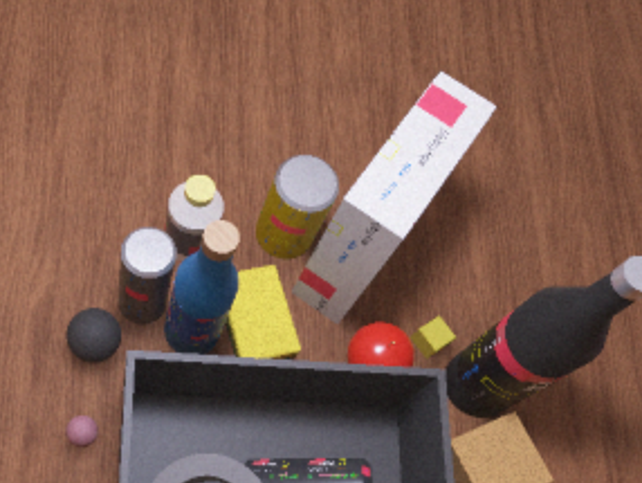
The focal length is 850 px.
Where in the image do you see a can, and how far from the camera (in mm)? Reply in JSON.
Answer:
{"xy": [297, 205], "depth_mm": 862}

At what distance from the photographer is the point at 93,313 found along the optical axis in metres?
0.830

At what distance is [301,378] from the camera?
818 millimetres

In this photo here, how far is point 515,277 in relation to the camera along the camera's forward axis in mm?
1030

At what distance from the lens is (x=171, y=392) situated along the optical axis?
2.799ft

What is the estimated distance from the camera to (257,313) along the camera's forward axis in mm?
905

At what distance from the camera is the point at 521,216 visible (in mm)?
1069

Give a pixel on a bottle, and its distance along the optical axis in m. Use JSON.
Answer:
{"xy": [203, 293], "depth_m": 0.755}

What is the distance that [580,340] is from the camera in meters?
0.760

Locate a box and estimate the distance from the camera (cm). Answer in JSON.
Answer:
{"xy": [497, 466], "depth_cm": 87.8}

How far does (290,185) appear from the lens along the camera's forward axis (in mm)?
869
